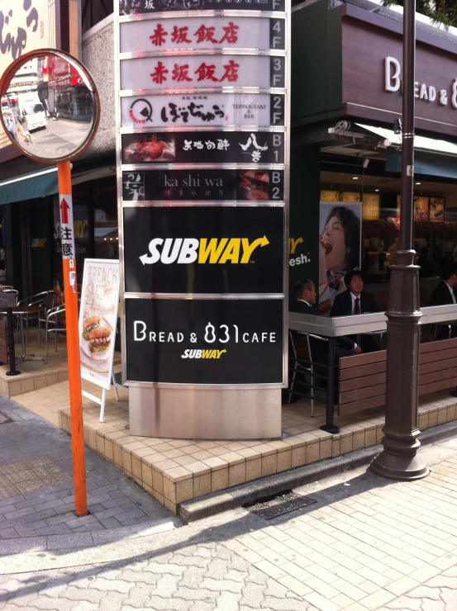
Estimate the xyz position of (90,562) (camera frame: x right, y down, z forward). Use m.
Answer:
(-0.93, 1.74, 3.75)

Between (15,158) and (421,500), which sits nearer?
(421,500)

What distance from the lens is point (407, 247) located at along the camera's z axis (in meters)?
4.98

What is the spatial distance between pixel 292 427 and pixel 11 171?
8.49 meters

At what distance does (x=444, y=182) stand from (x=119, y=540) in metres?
9.06

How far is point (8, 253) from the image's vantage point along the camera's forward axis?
40.3ft

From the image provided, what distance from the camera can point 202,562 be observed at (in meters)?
3.74

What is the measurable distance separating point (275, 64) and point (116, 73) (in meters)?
1.44

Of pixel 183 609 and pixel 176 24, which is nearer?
pixel 183 609

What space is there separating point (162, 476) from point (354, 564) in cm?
160

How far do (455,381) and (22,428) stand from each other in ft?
16.6

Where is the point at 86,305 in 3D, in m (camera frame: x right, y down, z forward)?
(-1.53, 0.00, 5.98)

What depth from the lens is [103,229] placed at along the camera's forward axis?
9.53 metres

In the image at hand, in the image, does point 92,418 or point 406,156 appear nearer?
point 406,156

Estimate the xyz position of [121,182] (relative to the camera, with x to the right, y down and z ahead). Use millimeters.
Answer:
(-974, -1121, 5070)

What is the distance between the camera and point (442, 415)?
21.0 ft

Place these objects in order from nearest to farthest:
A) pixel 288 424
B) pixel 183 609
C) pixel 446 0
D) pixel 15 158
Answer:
1. pixel 183 609
2. pixel 288 424
3. pixel 446 0
4. pixel 15 158

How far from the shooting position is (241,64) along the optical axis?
4.89 meters

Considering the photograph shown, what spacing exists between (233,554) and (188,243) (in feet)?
8.56

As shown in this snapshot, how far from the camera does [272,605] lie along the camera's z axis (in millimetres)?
3283

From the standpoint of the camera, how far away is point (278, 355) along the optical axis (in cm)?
512

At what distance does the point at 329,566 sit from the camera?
372cm

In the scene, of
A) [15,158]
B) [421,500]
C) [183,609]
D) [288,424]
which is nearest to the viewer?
[183,609]
